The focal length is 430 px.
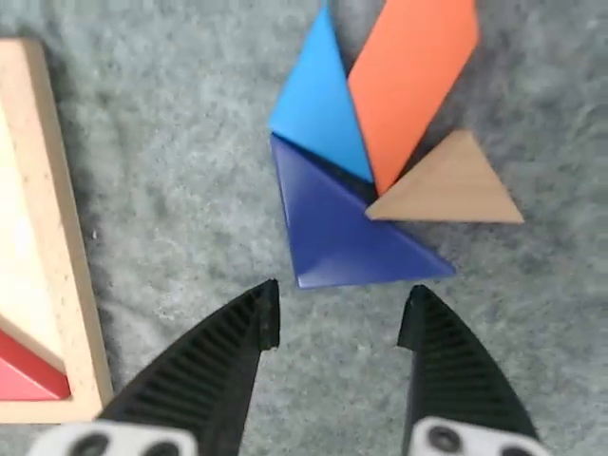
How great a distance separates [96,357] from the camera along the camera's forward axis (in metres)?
0.144

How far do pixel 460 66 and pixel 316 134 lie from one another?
0.135 feet

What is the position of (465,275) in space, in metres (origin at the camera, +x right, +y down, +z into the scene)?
(0.050, 0.015, 0.141)

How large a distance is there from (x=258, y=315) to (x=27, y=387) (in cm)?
9.2

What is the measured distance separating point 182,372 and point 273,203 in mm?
60

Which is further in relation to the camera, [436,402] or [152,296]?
[152,296]

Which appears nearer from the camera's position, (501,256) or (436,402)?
(436,402)

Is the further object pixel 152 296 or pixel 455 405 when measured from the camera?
pixel 152 296

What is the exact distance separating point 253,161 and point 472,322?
9.1 centimetres

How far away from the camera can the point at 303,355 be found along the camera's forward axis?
15.1 cm

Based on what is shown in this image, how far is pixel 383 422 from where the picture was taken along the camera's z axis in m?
0.158

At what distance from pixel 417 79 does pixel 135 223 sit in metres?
0.095

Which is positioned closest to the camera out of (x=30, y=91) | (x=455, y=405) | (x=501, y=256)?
(x=455, y=405)

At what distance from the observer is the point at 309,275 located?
0.132 meters

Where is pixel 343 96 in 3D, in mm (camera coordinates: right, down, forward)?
(8, -36, 116)

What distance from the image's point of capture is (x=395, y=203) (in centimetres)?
12.4

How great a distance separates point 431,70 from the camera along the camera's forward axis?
0.370 feet

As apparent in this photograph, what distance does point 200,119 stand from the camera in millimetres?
127

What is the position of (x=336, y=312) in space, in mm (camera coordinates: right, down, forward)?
(8, 29, 146)

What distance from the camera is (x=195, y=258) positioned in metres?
0.140

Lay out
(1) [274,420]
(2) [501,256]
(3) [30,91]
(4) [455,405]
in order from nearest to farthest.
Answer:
(4) [455,405] < (3) [30,91] < (2) [501,256] < (1) [274,420]

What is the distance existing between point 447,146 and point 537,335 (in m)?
0.076

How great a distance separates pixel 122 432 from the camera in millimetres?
72
